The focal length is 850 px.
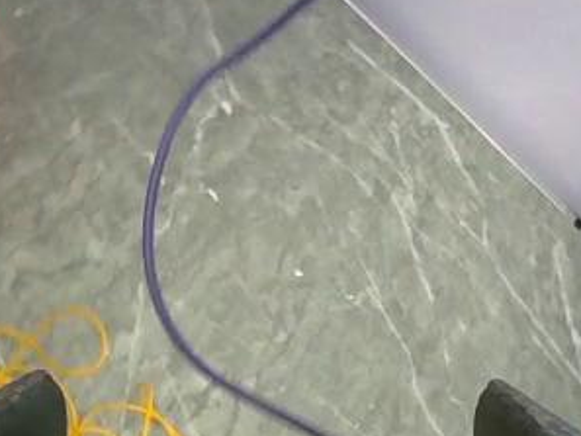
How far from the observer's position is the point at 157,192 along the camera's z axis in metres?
0.48

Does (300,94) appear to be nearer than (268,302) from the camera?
No

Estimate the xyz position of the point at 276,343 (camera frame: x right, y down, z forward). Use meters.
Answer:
(-0.007, 0.068, 0.455)

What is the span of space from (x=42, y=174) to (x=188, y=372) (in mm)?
129

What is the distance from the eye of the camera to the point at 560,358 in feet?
1.87

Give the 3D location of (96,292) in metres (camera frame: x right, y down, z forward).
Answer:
(-0.096, 0.037, 0.418)

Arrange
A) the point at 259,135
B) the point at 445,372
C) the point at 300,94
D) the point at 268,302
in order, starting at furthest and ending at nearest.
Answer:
the point at 300,94 > the point at 259,135 > the point at 445,372 > the point at 268,302

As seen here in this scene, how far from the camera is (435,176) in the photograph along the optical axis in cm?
61.8

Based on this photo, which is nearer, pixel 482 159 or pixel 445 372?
pixel 445 372

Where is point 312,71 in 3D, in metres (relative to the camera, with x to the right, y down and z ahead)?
(0.016, -0.103, 0.615)

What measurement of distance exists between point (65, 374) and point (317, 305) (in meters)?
0.16

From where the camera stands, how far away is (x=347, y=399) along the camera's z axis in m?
0.46

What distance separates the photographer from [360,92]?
63.0 cm

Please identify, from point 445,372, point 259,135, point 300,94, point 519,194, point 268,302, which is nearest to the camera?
point 268,302

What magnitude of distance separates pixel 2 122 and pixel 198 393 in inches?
6.97

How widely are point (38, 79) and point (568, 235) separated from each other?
41.4cm

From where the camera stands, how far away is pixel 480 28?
2.324 feet

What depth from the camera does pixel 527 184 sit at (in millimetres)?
675

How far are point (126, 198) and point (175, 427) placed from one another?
0.436 ft

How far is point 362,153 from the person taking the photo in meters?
0.59

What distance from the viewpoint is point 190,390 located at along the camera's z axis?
412 millimetres

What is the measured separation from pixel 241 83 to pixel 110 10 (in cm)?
9.4
